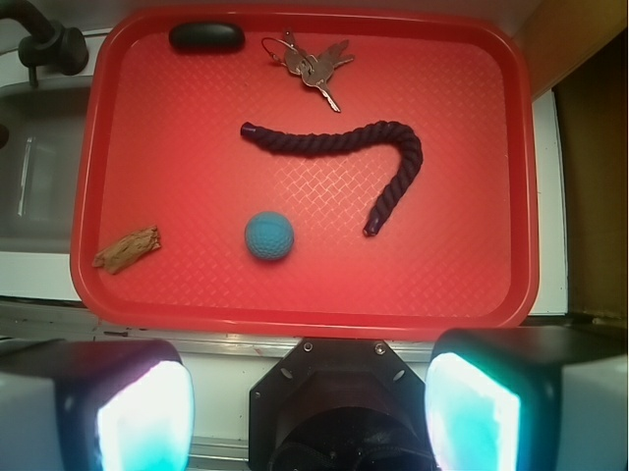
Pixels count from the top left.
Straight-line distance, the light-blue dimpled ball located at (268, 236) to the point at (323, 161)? About 3.6 inches.
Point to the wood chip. (127, 250)
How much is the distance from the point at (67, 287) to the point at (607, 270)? ~19.8 inches
